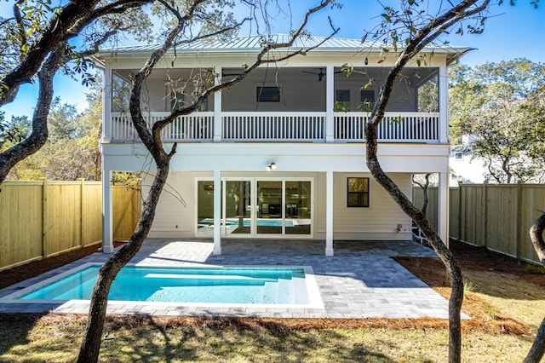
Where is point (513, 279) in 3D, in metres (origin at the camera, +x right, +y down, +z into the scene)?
(5.22, 2.13, 6.74)

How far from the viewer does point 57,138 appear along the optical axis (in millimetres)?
25109

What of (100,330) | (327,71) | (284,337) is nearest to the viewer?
(100,330)

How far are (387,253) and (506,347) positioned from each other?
5.51 m

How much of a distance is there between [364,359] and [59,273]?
271 inches

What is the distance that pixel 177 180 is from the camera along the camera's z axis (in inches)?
471

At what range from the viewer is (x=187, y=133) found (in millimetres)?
9469

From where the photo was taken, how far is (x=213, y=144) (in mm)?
8992

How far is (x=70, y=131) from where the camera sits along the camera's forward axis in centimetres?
2609

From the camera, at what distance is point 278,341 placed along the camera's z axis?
161 inches

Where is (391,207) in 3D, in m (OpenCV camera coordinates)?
(4.44, 0.97, 11.62)

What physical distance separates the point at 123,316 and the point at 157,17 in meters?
6.85

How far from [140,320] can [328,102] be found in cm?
704

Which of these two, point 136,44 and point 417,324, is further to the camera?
point 136,44

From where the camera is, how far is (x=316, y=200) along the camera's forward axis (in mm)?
11633

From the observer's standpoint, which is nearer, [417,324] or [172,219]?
[417,324]

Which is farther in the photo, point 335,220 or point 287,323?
point 335,220

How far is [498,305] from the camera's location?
17.3ft

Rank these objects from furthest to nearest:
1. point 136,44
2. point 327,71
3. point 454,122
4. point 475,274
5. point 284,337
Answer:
point 454,122 → point 136,44 → point 327,71 → point 475,274 → point 284,337

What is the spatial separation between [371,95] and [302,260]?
682 cm

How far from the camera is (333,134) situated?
9.14m

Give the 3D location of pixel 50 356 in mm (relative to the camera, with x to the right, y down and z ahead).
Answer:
(-2632, 2076, 3689)

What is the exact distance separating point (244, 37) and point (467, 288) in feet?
35.8
